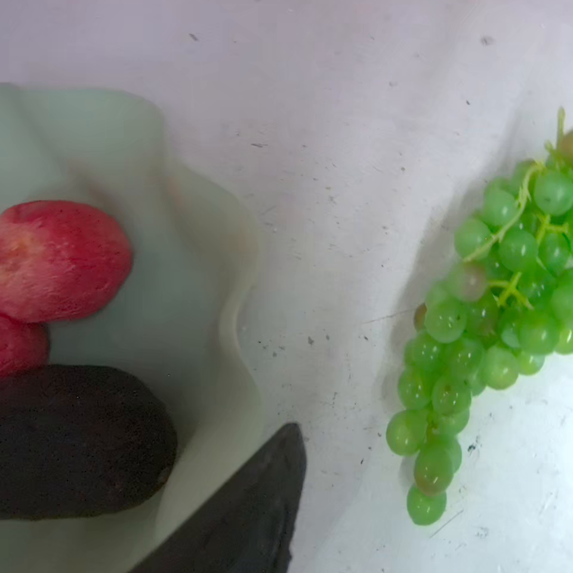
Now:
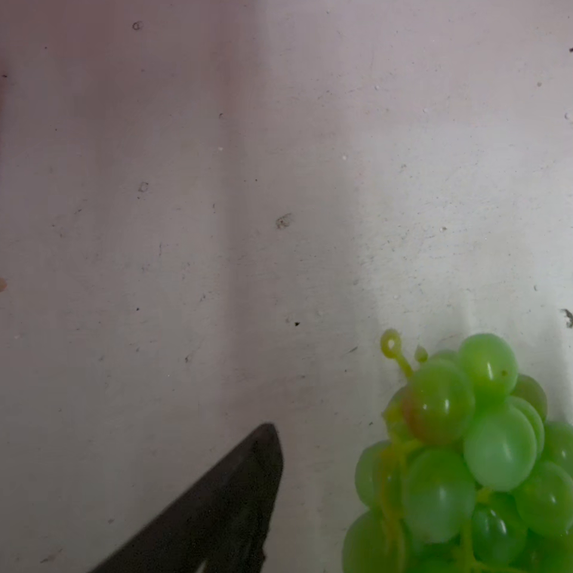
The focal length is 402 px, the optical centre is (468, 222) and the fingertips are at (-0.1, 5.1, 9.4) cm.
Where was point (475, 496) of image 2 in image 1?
[572, 205]
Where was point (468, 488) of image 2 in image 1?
[572, 199]
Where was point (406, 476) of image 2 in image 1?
[543, 178]
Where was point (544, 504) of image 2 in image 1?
out of view
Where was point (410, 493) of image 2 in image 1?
[542, 183]
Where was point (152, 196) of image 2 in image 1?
out of view
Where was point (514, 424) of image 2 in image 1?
out of view
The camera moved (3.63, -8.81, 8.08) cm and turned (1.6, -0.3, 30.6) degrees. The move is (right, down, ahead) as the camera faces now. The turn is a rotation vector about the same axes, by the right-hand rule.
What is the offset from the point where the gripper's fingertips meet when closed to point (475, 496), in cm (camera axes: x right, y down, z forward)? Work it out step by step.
Match in image 1: (572, 205)
Lens distortion: small
With the camera's turn undone = (572, 205) rotated by (-1.6, 0.3, -30.6) degrees = (554, 165)
Parallax in y = 165 - 496 = -331 px
Pixels from centre = 165 - 222 = -57 px
Depth = (focal length · move down - pixels from centre · move ahead) / parallax = (402 · (-8.81) - (-57) · 8.08) / (-331) = (-3541.62 - (-460.56)) / (-331) = -3081.06 / (-331) = 9.3 cm
Right of the camera ≈ 0.2 cm
Down from the camera ≈ 5.9 cm
From the fingertips = (right, down, depth) - fingertips = (0.2, 5.9, 9.3) - (-0.1, 5.1, 9.4) = (0.3, 0.8, -0.1) cm
Between the fingers? yes
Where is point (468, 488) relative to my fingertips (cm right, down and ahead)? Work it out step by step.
Match in image 1: (572, 199)
Lens distortion: small
With the camera's turn undone = (572, 199) rotated by (-1.6, 0.3, -30.6) degrees = (551, 160)
Parallax in y = 160 - 488 = -328 px
Pixels from centre = 160 - 222 = -62 px
Depth = (focal length · move down - pixels from centre · move ahead) / parallax = (402 · (-8.81) - (-62) · 8.08) / (-328) = (-3541.62 - (-500.96)) / (-328) = -3040.66 / (-328) = 9.3 cm
Right of the camera ≈ 0.0 cm
Down from the camera ≈ 5.8 cm
From the fingertips = (right, down, depth) - fingertips = (0.0, 5.8, 9.3) - (-0.1, 5.1, 9.4) = (0.1, 0.7, -0.1) cm
Between the fingers? yes
